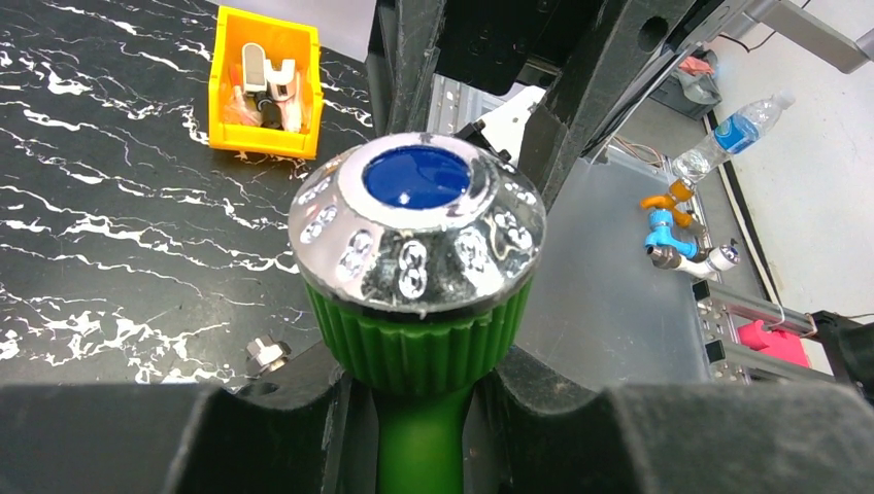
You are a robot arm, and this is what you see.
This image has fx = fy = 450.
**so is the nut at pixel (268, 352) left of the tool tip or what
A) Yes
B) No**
A

